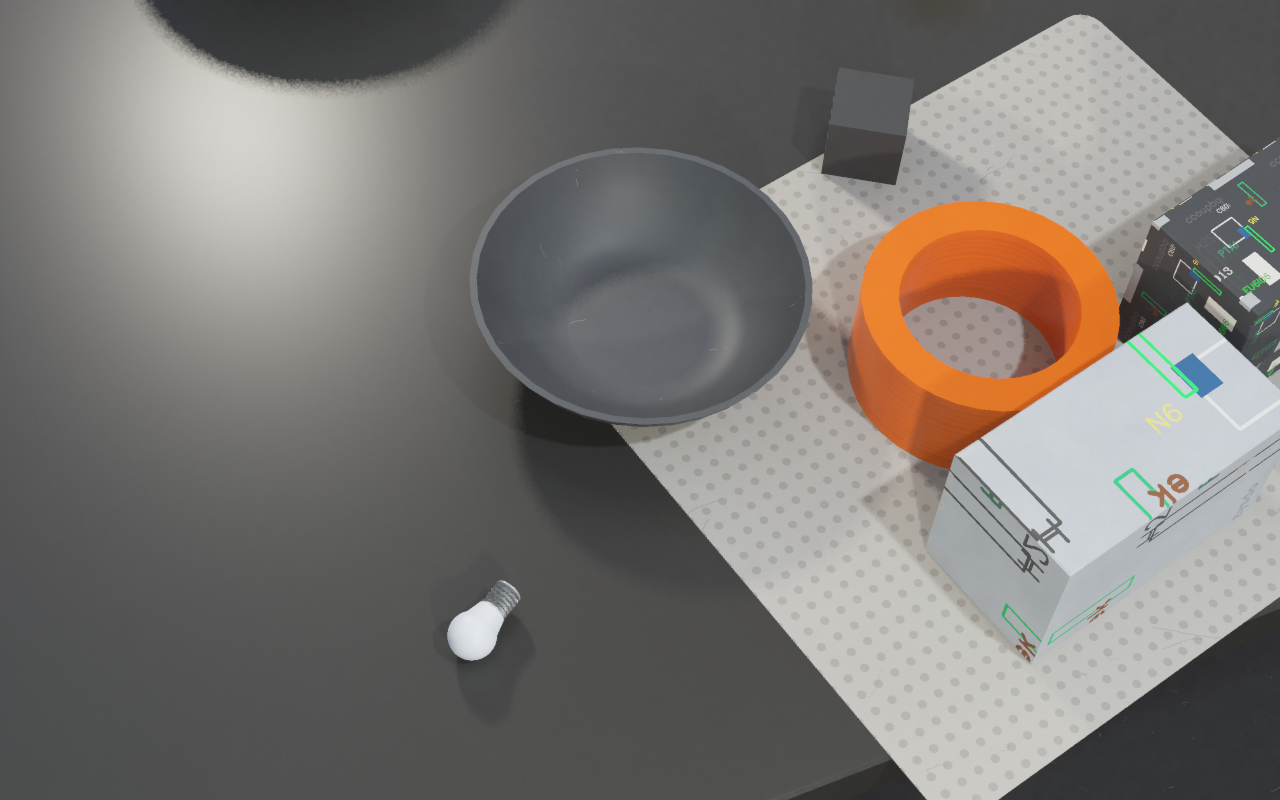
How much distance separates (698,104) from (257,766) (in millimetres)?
379

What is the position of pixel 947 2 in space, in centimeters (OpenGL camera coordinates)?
(15.0, 19.4, -104.6)

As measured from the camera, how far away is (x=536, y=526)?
34.46 inches

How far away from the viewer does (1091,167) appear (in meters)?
0.99

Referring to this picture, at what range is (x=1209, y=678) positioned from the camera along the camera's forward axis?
66.64 inches

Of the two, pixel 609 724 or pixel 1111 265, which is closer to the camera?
pixel 609 724

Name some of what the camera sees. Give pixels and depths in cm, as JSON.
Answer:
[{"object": "bulb", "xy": [482, 623], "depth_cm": 82.9}, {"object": "box", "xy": [1107, 481], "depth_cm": 81.0}]

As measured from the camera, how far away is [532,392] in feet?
2.99

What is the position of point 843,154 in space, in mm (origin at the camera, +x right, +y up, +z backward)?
(92, 111, -969)

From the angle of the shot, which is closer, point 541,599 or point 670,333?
point 541,599

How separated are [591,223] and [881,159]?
136 mm

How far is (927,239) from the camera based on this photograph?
904 mm

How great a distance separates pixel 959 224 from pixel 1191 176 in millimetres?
148

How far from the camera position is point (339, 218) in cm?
95.8

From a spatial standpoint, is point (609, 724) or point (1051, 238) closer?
point (609, 724)

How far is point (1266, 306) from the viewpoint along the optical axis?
0.85 m

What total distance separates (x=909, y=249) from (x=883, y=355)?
5.6cm

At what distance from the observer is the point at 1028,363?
92.9 cm
